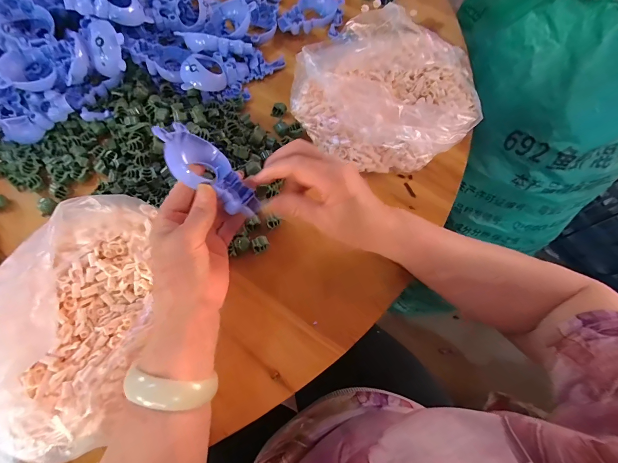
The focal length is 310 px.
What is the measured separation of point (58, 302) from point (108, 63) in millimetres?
291

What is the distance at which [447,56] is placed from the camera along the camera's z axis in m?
0.40

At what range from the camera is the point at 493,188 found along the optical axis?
570 mm

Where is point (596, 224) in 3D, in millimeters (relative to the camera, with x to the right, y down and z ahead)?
(948, -22, 1065)

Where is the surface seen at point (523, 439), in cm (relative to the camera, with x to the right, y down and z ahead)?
(14.3, 14.0, 21.0)

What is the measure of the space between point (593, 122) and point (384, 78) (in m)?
0.30

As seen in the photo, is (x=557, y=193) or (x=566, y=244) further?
(x=566, y=244)

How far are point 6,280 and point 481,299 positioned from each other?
0.44 metres

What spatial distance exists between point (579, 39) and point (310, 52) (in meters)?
0.34

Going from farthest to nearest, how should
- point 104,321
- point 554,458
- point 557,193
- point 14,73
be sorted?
1. point 557,193
2. point 14,73
3. point 104,321
4. point 554,458

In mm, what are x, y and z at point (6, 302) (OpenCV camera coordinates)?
(-259, 61, 246)

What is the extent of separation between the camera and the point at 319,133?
1.251ft

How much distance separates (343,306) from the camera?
32.3 cm

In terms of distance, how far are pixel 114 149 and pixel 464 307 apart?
44.5 centimetres

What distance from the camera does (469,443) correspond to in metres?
0.22

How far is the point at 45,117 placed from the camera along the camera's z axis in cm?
35.8

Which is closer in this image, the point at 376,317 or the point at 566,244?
the point at 376,317

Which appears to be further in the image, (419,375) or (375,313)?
(419,375)

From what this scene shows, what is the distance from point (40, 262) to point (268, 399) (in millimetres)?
248

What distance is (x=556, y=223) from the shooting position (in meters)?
0.64

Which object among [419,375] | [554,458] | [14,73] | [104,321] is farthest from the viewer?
[419,375]

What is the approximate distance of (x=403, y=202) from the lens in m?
0.38

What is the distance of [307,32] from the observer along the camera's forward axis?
483mm
